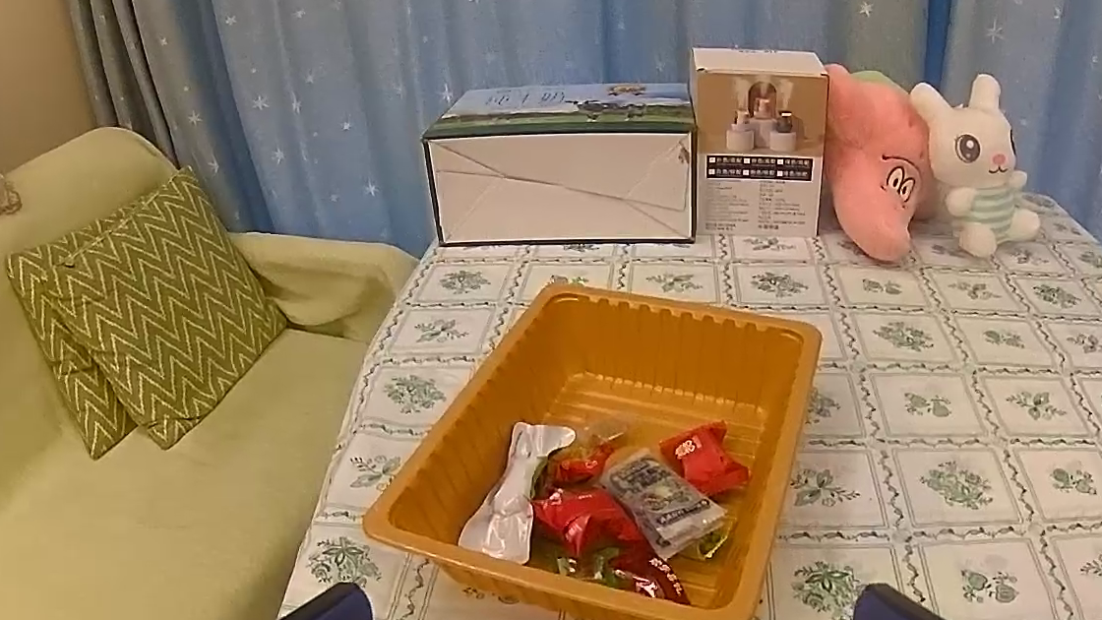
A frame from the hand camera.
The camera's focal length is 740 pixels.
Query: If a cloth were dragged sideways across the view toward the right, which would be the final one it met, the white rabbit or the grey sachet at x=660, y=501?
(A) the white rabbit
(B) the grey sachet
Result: (A) the white rabbit
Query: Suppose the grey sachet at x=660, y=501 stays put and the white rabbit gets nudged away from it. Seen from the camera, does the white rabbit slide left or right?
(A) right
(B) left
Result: (A) right
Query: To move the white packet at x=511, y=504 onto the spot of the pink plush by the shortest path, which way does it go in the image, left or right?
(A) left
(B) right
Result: (B) right
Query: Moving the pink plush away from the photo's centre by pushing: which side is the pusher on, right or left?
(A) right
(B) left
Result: (B) left
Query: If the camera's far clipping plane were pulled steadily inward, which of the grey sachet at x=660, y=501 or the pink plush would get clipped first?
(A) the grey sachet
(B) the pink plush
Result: (B) the pink plush
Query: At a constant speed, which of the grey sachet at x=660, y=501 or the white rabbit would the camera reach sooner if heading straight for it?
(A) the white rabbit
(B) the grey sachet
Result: (B) the grey sachet
